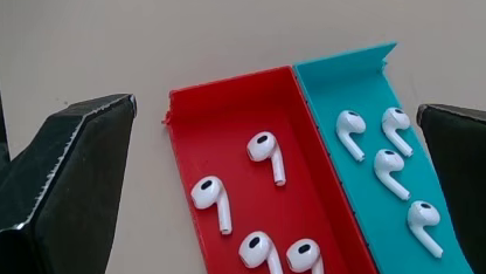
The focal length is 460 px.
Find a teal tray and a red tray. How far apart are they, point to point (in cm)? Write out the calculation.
Teal tray: pixel (349, 80), depth ≈ 29.3 cm
Red tray: pixel (214, 117), depth ≈ 26.9 cm
Offset across the image ≈ 8.7 cm
Depth offset = 29.3 − 26.9 = 2.4 cm
Distance = √(offset across the image² + depth offset²) = √(8.7² + 2.4²) = 9.0 cm
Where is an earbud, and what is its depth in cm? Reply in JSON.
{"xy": [256, 249], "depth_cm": 22.9}
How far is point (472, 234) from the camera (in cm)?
8.4
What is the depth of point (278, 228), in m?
0.24
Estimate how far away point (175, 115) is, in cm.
25.9
